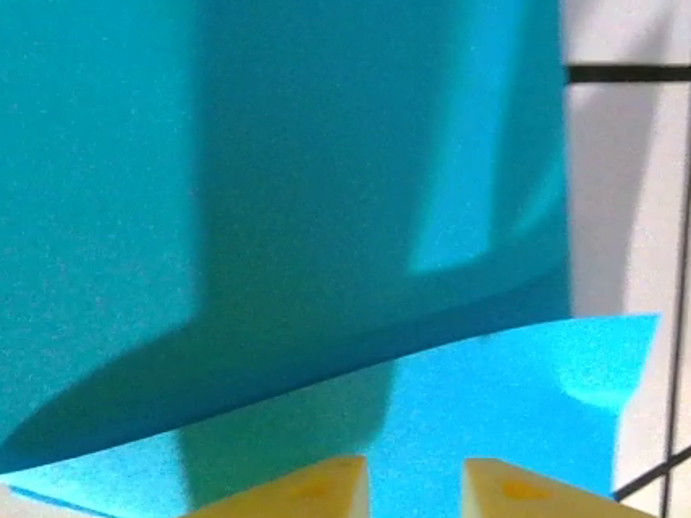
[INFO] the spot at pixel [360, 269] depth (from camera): 0.100 m.
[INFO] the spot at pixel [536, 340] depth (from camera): 0.122 m.
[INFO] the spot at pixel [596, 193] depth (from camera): 0.127 m.
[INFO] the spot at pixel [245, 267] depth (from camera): 0.090 m.
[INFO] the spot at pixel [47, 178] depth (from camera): 0.076 m.
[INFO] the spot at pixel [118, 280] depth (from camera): 0.082 m.
